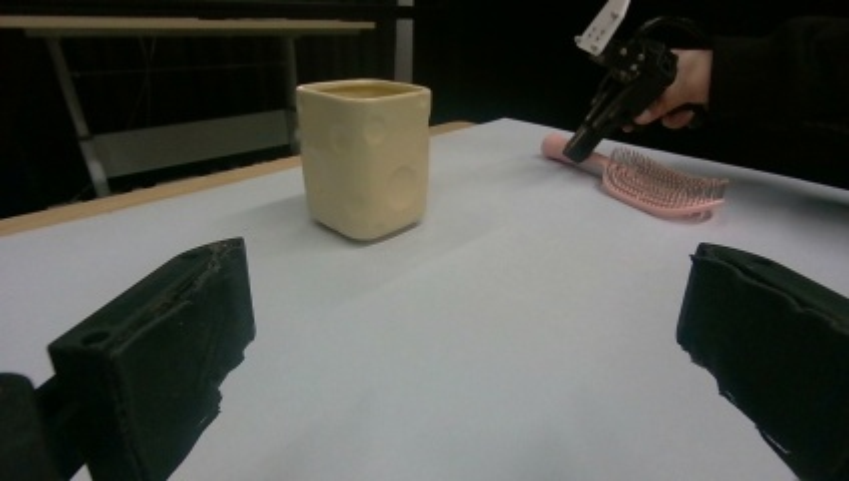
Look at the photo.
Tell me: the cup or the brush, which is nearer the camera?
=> The cup.
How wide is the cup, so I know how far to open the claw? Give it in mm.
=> About 98 mm, judging by the image.
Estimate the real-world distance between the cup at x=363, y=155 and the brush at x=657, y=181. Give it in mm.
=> About 319 mm apart.
